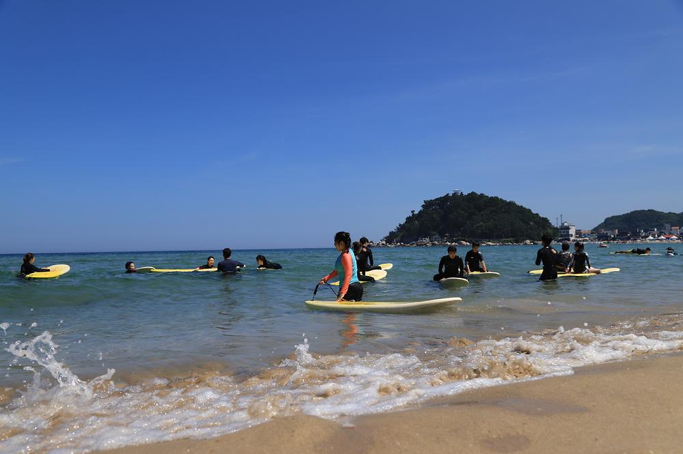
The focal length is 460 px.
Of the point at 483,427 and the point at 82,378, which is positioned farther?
the point at 82,378

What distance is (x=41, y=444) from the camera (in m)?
2.59

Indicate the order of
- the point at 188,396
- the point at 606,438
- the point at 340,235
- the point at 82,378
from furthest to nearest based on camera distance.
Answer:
the point at 340,235 → the point at 82,378 → the point at 188,396 → the point at 606,438

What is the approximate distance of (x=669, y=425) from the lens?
7.48ft

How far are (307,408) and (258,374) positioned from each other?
4.03 feet

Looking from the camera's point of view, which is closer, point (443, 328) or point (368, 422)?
point (368, 422)

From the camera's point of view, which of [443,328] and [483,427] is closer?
[483,427]

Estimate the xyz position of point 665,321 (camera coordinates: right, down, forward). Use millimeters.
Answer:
(4458, 1306, 6273)

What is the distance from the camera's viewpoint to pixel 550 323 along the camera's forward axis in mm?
6652

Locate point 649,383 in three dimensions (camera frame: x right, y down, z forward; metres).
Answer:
(2.00, 1.01, 2.96)

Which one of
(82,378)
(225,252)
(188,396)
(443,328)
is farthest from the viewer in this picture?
(225,252)

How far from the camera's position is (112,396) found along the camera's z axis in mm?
3541

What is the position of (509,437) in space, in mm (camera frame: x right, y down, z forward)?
(824, 1033, 2232)

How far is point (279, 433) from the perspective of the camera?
7.97 feet

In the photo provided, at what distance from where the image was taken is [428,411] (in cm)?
269

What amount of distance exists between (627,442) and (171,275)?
1603 cm

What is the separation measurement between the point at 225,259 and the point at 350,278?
976 cm

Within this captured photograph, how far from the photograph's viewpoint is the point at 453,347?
505 cm

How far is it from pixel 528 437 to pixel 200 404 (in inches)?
84.1

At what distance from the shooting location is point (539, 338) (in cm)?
532

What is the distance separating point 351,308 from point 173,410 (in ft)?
17.2

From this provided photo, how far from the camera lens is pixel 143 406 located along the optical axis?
3.22m

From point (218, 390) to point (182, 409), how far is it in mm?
467
